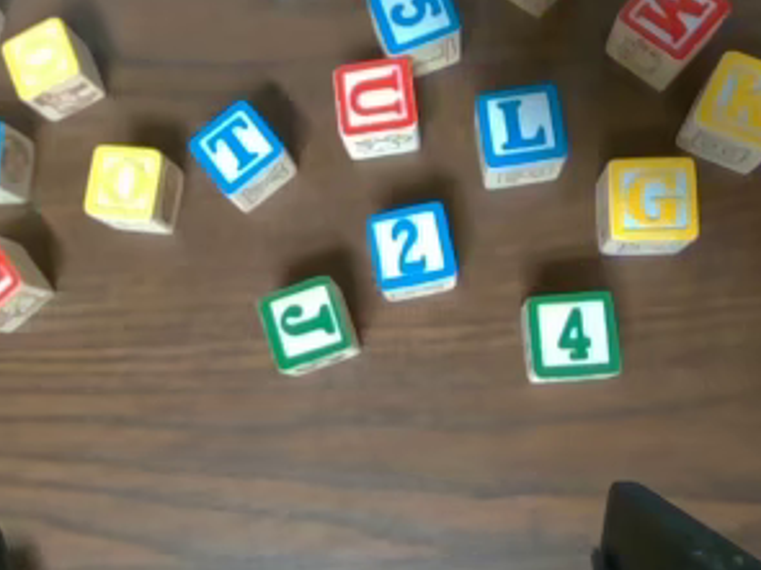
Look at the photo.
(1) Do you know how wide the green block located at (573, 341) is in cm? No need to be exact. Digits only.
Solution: 3
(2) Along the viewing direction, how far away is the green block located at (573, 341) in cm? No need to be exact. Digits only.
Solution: 30
